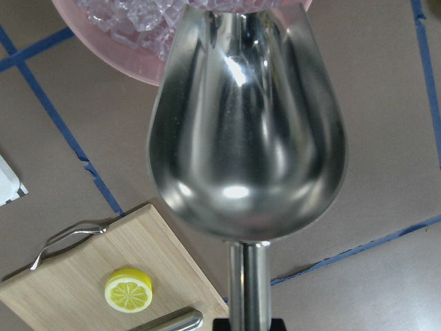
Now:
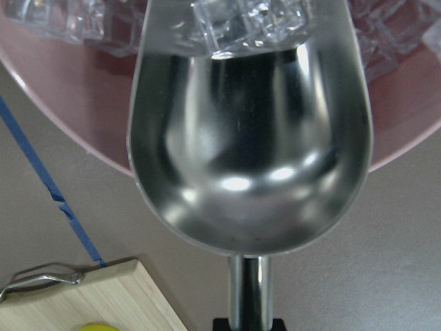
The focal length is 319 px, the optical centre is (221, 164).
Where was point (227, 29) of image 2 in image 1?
out of view
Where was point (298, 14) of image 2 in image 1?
out of view
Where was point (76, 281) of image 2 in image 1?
[102, 230]
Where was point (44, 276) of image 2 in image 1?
[75, 231]
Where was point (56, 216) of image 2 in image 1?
[82, 176]
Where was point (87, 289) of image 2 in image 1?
[112, 235]
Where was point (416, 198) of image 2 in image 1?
[342, 113]
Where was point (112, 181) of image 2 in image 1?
[125, 136]
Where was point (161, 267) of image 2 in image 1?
hidden
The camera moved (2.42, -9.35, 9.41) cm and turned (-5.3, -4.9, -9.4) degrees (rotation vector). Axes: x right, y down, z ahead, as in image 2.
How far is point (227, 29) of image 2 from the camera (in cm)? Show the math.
Match in image 1: out of view, so can't triangulate
Depth by eye ≈ 13.7 cm
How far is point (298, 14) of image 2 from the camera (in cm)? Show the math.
Match in image 1: out of view, so can't triangulate
Depth by eye ≈ 13.4 cm
